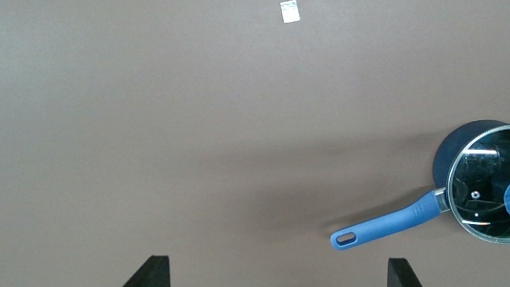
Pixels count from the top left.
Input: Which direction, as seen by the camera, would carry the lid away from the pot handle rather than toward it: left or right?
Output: right
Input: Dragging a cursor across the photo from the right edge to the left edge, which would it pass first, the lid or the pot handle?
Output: the lid
